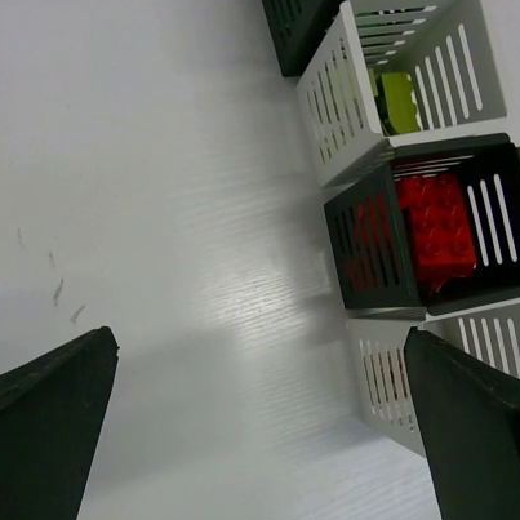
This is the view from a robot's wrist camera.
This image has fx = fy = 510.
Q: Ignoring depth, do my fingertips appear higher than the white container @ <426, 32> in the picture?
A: no
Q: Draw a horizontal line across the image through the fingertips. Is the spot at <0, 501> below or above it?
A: below
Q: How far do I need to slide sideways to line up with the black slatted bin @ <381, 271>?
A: 63 mm to the right
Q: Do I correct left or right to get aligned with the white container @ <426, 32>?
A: right
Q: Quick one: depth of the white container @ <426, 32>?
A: 311 mm
